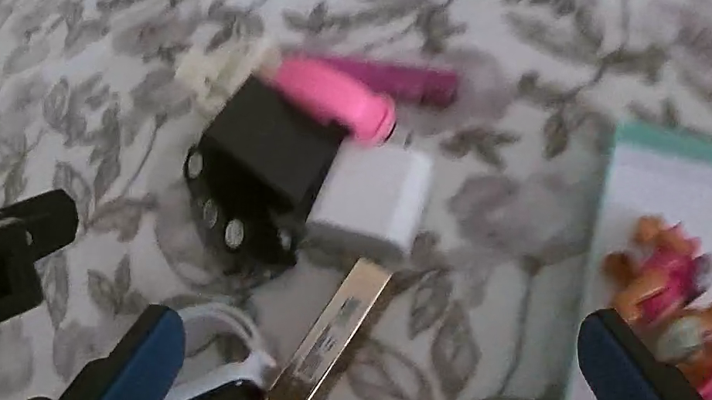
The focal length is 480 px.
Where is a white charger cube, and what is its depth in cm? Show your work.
Position in the image: (373, 202)
Edges: (324, 181), (422, 216)
Size in pixels = √((422 - 324)² + (216 - 181)²) = 104 px
Real size ≈ 4.3 cm
Distance from the camera = focal length · real size / size in pixels = 480 · 4.3 / 104 = 19.8 cm
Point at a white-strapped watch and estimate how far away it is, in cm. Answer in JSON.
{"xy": [223, 388], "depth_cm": 15.4}
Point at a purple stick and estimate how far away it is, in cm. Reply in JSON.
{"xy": [408, 80], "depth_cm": 24.2}
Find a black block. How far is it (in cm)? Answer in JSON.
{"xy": [269, 160], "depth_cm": 19.8}
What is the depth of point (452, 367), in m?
0.176
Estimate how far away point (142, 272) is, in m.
0.215
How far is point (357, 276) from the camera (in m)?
0.182
